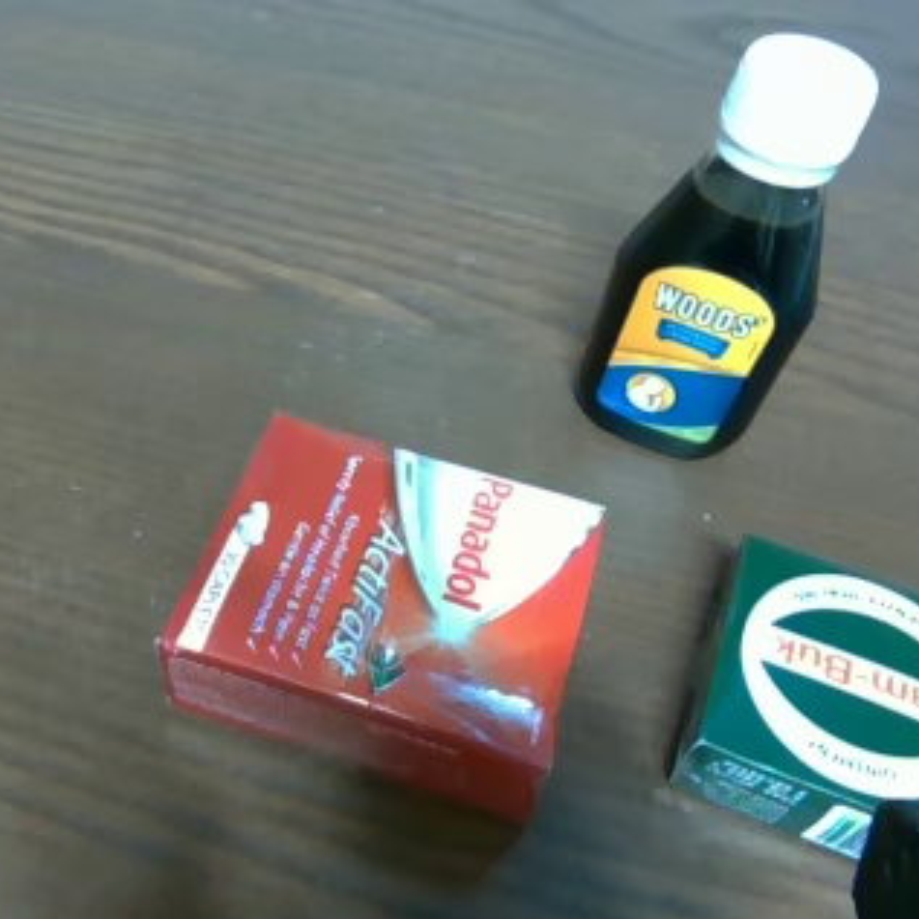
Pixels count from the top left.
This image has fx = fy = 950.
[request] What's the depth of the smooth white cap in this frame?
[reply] Estimated at 20.3 centimeters.
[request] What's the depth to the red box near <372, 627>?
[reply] Maybe 20.4 centimeters.
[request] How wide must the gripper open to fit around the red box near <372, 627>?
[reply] I'd estimate 8.3 centimeters.
